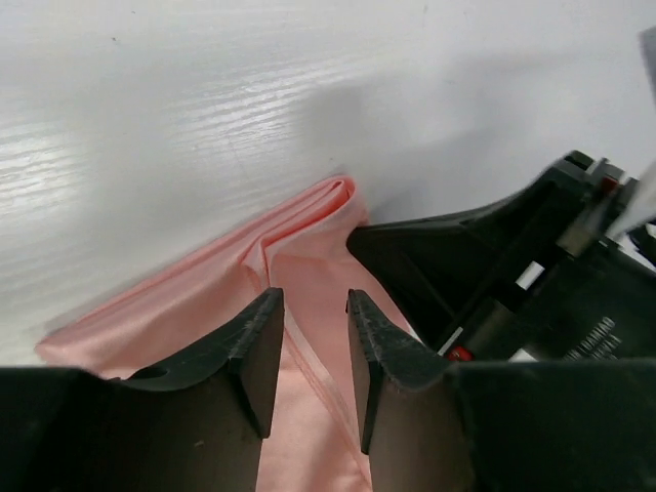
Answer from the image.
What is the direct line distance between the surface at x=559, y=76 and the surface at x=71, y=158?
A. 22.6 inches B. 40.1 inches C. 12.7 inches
C
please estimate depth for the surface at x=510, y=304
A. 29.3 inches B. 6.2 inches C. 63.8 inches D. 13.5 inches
B
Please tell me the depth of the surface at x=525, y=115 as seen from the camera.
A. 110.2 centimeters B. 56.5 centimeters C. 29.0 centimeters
C
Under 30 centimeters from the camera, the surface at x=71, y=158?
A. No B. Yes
B
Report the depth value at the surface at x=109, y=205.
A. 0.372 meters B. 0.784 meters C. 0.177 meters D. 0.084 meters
C
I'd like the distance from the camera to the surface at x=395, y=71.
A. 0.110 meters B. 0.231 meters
B
